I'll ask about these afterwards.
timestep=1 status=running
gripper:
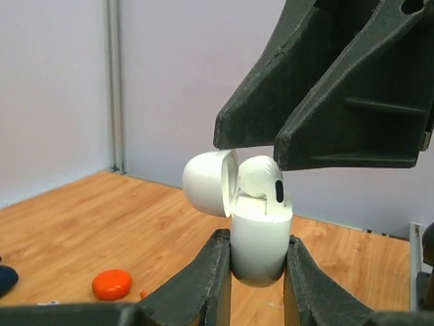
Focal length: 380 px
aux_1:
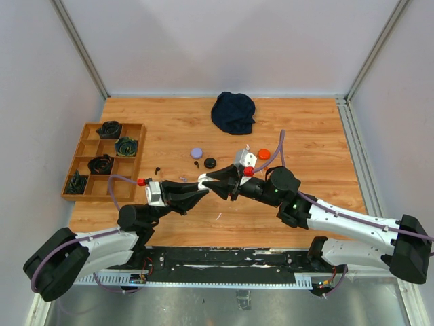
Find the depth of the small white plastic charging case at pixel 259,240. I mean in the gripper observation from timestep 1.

11.7 centimetres

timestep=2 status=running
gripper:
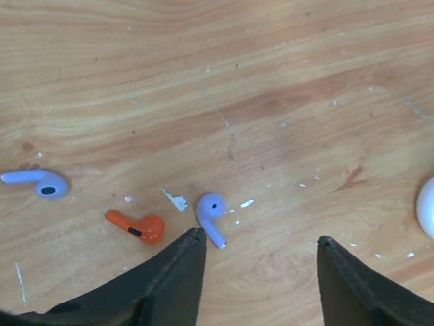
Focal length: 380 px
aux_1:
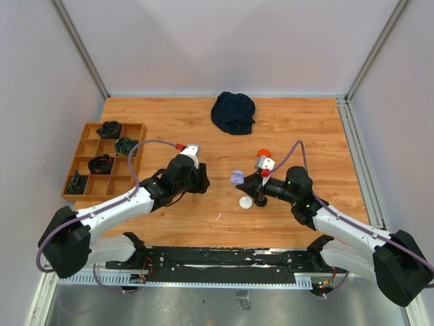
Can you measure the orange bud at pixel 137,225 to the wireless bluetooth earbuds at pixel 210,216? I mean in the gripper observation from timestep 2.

4.1 centimetres

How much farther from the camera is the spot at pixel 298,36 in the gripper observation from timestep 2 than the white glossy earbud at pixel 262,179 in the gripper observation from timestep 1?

12.0 centimetres

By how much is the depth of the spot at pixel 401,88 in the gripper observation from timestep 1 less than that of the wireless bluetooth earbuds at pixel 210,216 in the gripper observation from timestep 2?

6.8 centimetres

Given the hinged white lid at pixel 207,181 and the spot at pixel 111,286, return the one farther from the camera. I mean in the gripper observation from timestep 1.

the spot at pixel 111,286

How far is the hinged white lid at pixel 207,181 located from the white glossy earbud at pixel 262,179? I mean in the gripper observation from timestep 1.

1.8 centimetres

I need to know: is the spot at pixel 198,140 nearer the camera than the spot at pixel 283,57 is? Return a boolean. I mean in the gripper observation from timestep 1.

false

